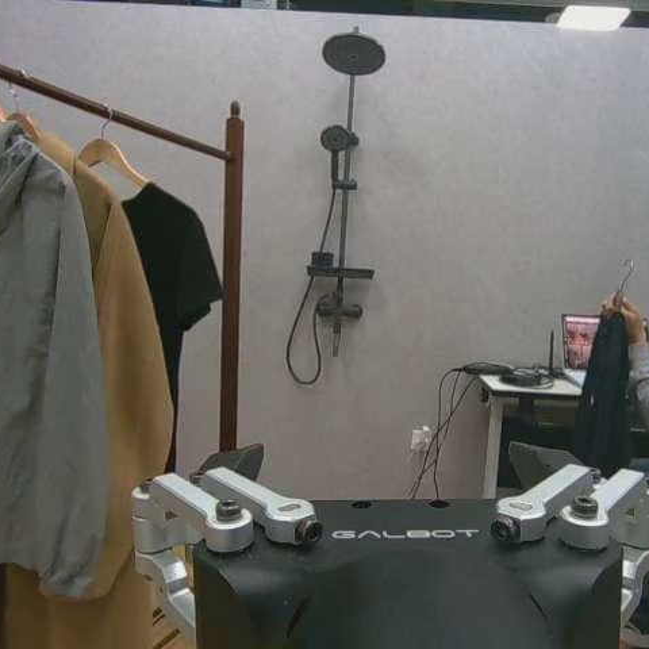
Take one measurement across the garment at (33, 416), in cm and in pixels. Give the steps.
Physical size: about 65.8 cm
Opposite edges: (21, 128), (40, 582)
Size in the image = sqrt((40 - 21)^2 + (582 - 128)^2) = 454 px
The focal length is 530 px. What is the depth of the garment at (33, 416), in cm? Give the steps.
Distance from the camera = focal length * physical size / size in the image = 530 * 65.8 / 454 = 76.8 cm
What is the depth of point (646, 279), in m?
2.210
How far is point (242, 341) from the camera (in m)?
2.291
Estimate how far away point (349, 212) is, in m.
2.224
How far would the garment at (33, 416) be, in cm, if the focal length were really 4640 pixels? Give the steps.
Distance from the camera = focal length * physical size / size in the image = 4640 * 65.8 / 454 = 672.5 cm
